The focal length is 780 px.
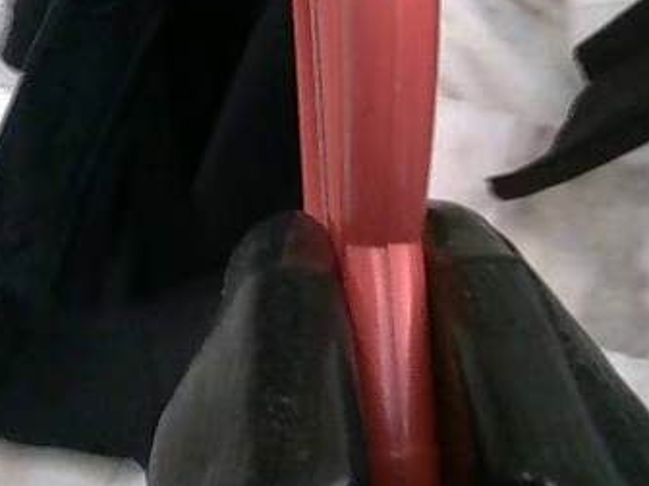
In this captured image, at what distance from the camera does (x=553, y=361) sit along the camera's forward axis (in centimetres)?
6.3

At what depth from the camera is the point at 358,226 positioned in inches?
2.79

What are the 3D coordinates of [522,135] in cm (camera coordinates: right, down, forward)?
(26.6, -14.5, 109.6)

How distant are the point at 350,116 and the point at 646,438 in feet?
0.114

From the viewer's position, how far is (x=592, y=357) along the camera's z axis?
0.220ft

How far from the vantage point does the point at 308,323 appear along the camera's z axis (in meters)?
0.066

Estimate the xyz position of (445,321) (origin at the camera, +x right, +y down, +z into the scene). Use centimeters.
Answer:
(1.0, 0.7, 6.8)

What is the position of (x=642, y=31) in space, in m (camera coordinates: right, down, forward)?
(0.357, -0.239, 0.927)

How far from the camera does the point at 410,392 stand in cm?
6.8

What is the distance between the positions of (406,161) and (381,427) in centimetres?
2.3

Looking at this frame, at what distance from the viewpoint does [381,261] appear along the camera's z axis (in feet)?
0.232

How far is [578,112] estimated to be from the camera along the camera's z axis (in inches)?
37.06

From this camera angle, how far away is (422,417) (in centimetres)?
6.8

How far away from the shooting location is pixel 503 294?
0.227 feet

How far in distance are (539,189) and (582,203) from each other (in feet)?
0.422

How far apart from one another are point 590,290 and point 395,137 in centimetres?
101.6
